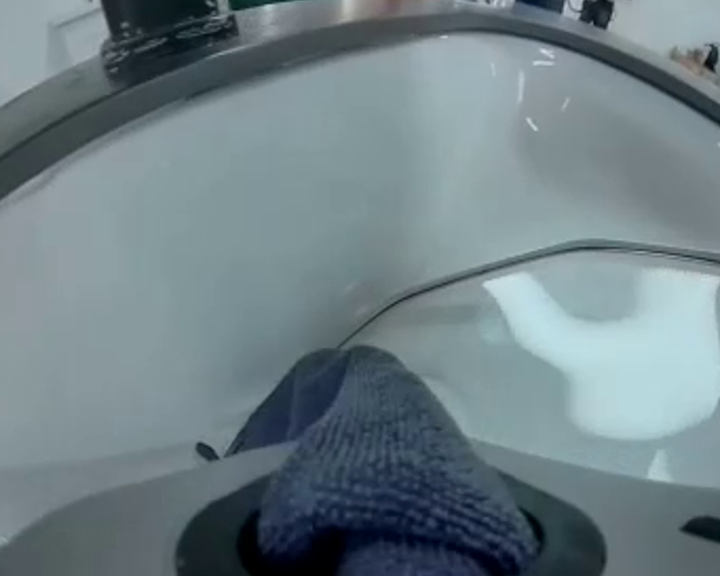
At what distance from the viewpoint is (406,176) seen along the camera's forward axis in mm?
175

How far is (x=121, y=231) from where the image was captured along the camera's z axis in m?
0.09

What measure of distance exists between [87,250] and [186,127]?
1.94 inches

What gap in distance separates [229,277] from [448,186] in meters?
0.15

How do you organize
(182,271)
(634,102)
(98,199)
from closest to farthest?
(98,199)
(182,271)
(634,102)

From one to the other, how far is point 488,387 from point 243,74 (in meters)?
0.19

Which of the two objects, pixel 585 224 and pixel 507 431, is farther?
pixel 585 224

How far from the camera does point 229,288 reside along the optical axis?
0.12 meters

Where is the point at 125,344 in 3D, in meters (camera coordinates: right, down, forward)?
(-0.082, 0.020, 0.098)

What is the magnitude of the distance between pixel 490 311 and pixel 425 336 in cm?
4.6

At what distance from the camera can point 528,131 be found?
0.20m

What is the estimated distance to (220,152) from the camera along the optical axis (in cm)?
10.1

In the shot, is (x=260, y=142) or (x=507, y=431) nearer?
(x=260, y=142)

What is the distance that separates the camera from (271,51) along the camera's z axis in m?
0.10

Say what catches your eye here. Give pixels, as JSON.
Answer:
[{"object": "glass pot lid", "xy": [231, 250]}, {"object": "bunched blue cloth", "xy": [391, 480]}]

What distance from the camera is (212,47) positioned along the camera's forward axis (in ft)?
0.30

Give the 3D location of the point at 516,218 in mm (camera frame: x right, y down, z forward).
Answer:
(111, -50, 209)

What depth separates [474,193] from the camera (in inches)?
8.20
